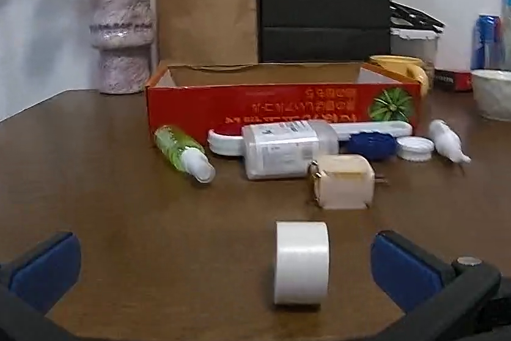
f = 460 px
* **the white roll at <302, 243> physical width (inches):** 1
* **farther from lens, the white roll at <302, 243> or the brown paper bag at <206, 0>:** brown paper bag
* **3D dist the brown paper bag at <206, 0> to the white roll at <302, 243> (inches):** 29
